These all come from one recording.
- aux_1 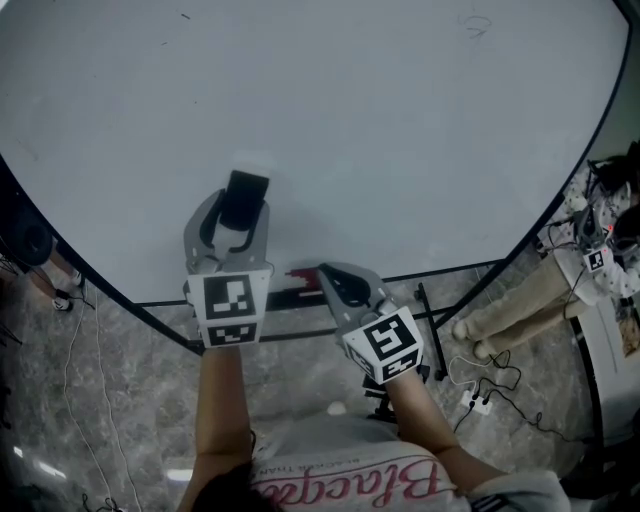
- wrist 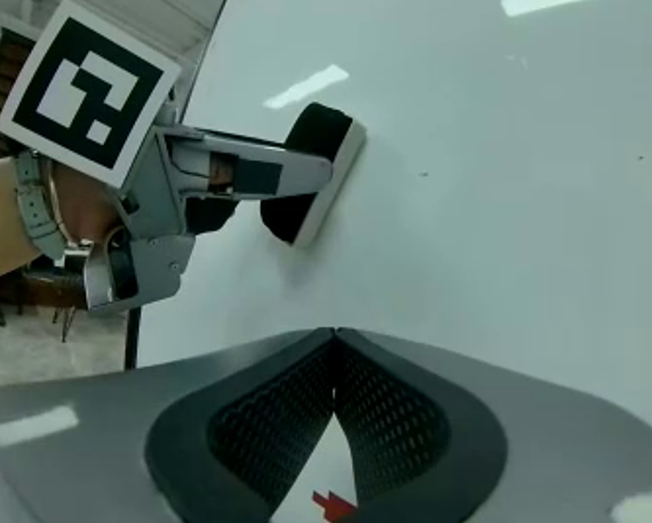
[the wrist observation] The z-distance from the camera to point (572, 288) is 12 centimetres.
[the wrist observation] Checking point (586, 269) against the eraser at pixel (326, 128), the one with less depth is point (586, 269).
